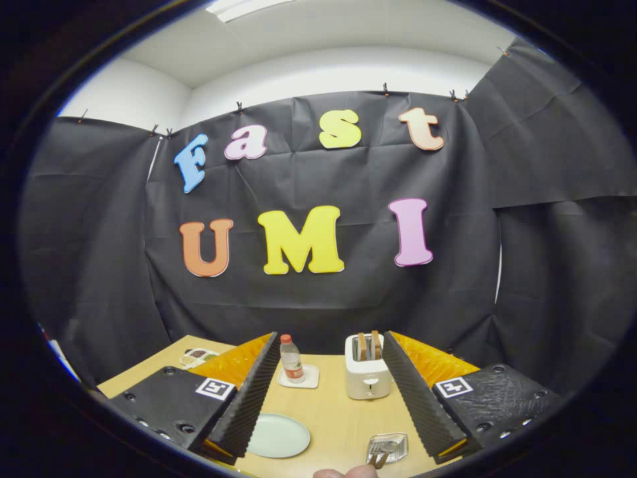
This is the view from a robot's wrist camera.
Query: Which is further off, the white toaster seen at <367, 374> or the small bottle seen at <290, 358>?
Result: The small bottle is the farther one.
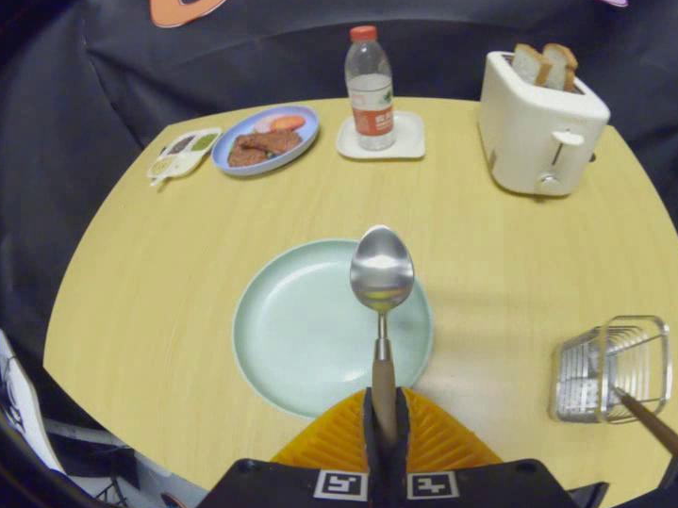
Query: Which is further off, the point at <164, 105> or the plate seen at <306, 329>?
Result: The point at <164, 105> is the farther one.
